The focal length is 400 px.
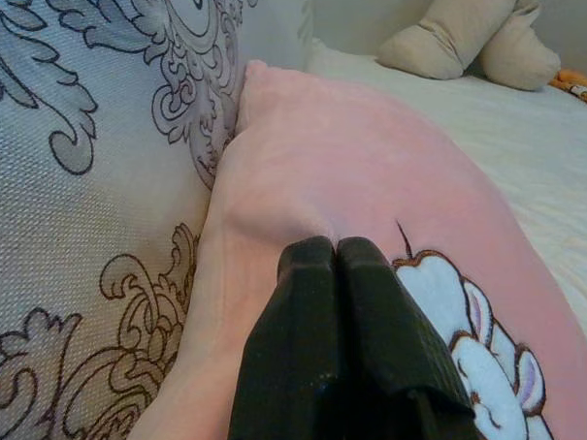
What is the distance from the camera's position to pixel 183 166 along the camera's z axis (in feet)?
0.707

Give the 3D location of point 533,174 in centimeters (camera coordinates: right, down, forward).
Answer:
(40.7, -7.7, 66.3)

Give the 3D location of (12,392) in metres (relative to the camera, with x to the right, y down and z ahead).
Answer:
(-0.086, 0.053, 0.123)

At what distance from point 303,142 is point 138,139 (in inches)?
3.35

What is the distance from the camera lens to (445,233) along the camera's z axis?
0.544 ft

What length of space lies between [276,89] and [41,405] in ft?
0.814

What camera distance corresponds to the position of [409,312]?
67 mm

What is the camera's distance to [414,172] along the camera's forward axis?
20.2cm

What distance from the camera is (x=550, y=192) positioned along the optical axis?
617 mm

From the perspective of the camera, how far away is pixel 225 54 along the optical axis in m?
0.297

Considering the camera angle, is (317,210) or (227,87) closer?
(317,210)

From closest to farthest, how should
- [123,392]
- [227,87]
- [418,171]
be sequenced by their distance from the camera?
[123,392] < [418,171] < [227,87]

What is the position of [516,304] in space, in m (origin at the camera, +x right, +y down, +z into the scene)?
(0.092, 0.035, 0.162)

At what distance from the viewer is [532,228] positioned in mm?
524

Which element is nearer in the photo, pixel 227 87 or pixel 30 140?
pixel 30 140

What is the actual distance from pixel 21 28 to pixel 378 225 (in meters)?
0.144

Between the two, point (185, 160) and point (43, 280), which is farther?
point (185, 160)

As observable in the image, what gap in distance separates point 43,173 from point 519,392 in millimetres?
178

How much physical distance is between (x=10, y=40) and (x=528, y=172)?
2.381ft

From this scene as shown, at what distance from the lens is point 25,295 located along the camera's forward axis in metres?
0.128

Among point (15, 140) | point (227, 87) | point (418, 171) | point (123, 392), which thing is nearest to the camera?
point (15, 140)

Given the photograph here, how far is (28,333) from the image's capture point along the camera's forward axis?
12.8 cm

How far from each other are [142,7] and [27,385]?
0.551 feet
